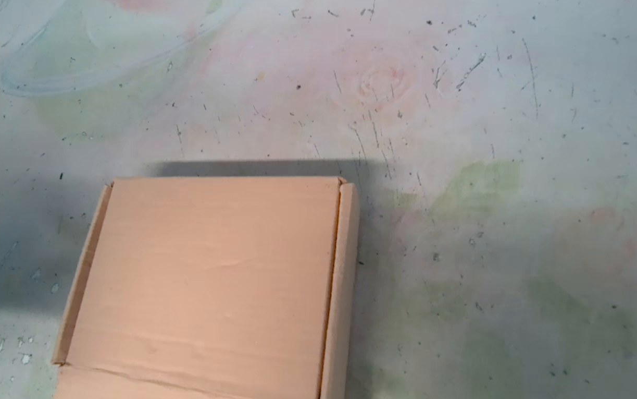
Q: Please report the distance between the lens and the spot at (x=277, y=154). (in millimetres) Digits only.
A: 243
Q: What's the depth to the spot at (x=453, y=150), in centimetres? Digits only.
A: 21.3
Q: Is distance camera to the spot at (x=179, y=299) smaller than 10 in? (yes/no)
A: Yes.
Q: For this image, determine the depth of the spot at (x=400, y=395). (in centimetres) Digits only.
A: 17.4
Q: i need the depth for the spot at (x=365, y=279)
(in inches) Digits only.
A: 7.8
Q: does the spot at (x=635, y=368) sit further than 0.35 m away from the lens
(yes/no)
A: No.
